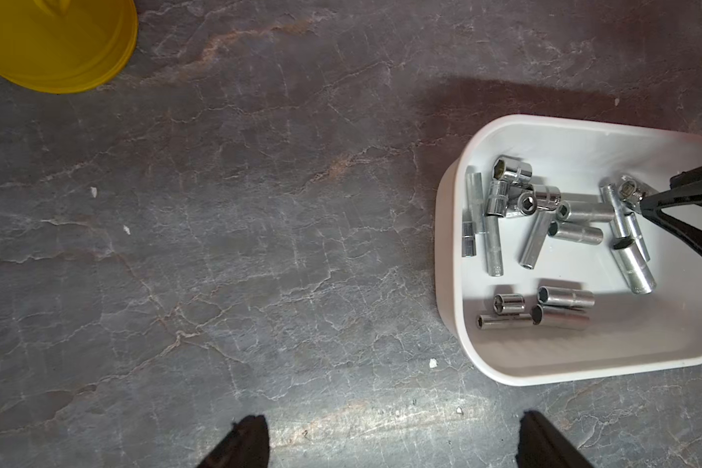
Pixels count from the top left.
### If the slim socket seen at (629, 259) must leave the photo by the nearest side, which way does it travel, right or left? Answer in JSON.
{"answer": "right"}

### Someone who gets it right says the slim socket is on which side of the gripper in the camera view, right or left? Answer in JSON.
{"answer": "right"}

